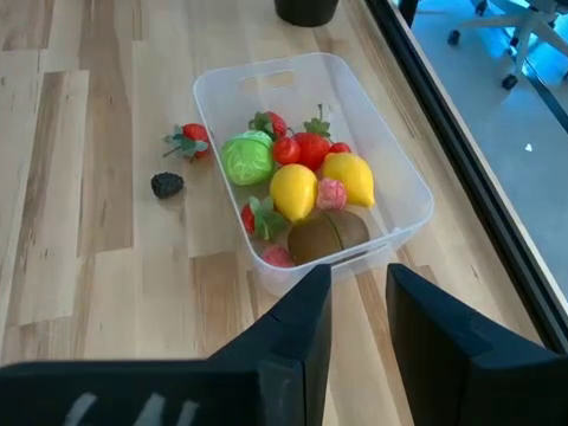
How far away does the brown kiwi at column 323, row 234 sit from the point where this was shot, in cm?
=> About 30.0 centimeters.
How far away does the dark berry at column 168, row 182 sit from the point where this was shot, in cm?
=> About 35.1 centimeters.
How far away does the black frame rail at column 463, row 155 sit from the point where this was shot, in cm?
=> About 38.1 centimeters.
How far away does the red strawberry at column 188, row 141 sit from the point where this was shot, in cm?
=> About 36.4 centimeters.
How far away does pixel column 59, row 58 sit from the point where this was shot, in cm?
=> About 45.1 centimeters.
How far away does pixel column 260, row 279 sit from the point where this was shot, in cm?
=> About 32.1 centimeters.
